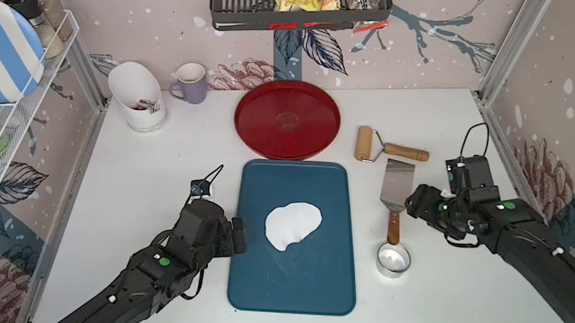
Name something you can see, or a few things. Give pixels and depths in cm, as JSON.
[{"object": "metal spatula wooden handle", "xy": [392, 234], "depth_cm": 85.7}, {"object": "spice jar dark lid", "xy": [29, 4], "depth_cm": 80.2}, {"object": "spice jar silver lid", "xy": [53, 13], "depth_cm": 86.9}, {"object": "purple mug", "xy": [190, 85], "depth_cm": 116.4}, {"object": "white cutlery holder", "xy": [136, 85], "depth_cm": 109.9}]
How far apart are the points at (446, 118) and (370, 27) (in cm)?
45.8
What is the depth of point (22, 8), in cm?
80.6
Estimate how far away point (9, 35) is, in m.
0.784
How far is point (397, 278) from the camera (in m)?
0.888
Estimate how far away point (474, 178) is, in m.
0.653
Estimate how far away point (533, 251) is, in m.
0.527
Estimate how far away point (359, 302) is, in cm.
85.0
